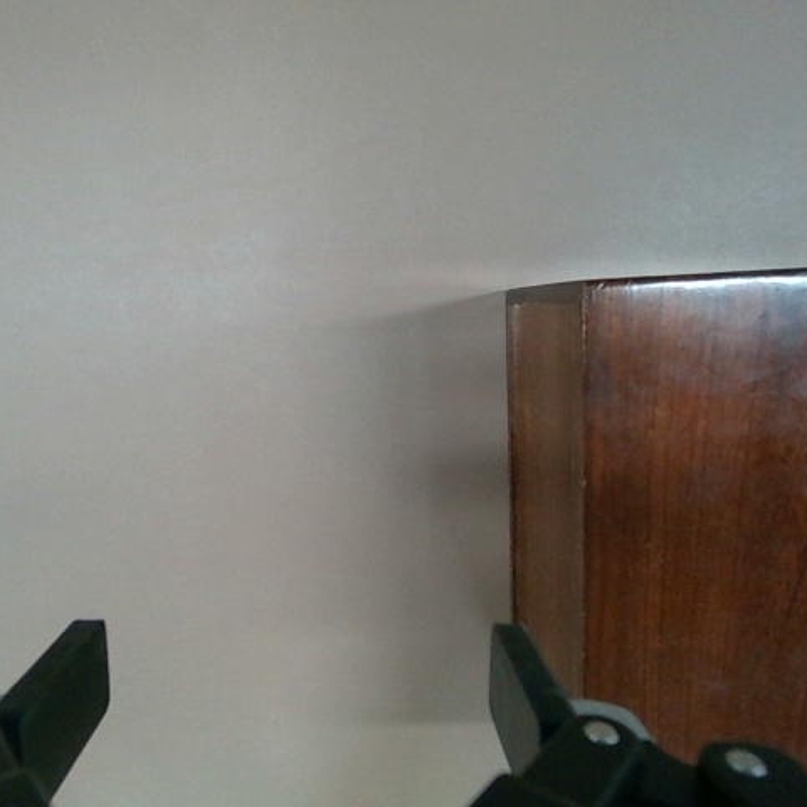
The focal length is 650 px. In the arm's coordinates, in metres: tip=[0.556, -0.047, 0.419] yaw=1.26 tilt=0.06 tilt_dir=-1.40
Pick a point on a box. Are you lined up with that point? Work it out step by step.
Box: at (705, 505)
Spot straight below the gripper: (356, 423)
Error right in the picture: about 0.206 m
Error up in the picture: about -0.020 m
Picture right, in the arm's axes = (cos(yaw), sin(yaw)) = (cos(1.26), sin(1.26)) = (0.306, 0.952)
Picture up, in the arm's axes = (-sin(yaw), cos(yaw)) = (-0.952, 0.306)
Move = error right * picture right + error up * picture up = 0.206 * (0.306, 0.952) + (-0.020) * (-0.952, 0.306) = (0.082, 0.190) m
Goal = tip + move = (0.556, -0.047) + (0.082, 0.190) = (0.638, 0.143) m
Distance to move = sqrt(0.082^2 + 0.190^2) = 0.207 m
Lined up (within 0.02 m)? 0.207 >= 0.02, so no
